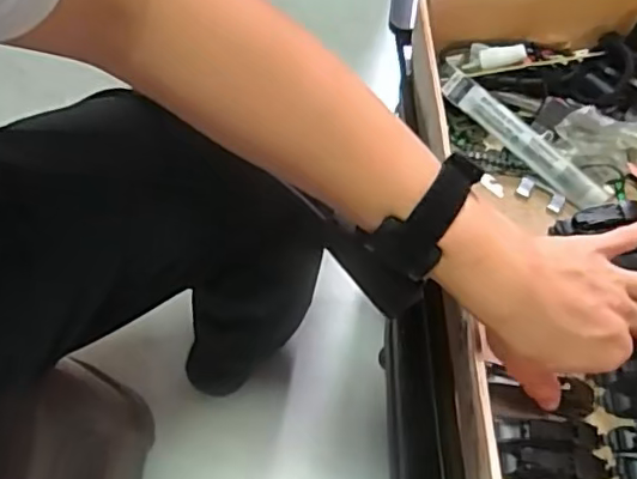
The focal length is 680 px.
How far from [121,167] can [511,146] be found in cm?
32.2

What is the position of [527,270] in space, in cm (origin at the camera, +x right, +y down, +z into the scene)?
(11.0, 1.6, 35.5)

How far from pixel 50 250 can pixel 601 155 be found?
44.4 cm

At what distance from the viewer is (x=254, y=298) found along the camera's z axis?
63.0cm

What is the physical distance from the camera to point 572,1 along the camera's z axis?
22.96 inches

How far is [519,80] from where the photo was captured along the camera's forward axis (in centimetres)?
59.0

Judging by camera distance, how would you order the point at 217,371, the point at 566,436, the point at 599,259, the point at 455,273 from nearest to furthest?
the point at 455,273
the point at 599,259
the point at 566,436
the point at 217,371

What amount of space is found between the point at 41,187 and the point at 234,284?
0.18 m

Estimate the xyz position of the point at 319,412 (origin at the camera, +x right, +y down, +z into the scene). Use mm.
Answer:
(1, 235, 919)

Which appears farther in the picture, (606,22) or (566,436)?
(606,22)

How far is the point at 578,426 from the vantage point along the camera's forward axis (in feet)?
1.51

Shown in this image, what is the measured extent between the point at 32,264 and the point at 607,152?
46.3 centimetres

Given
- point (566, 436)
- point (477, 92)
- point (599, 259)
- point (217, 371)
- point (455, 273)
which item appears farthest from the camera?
point (217, 371)

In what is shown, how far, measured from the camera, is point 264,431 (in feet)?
2.98

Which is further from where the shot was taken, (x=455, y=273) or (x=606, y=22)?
(x=606, y=22)

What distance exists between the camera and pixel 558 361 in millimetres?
383

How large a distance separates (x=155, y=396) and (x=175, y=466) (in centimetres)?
10.4

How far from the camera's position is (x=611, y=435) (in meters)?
0.47

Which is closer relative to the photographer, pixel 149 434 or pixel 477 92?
pixel 477 92

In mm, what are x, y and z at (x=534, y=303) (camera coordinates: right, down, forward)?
(114, 34, 358)

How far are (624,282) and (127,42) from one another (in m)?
0.31

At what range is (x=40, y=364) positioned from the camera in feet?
1.51

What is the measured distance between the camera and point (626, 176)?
590mm
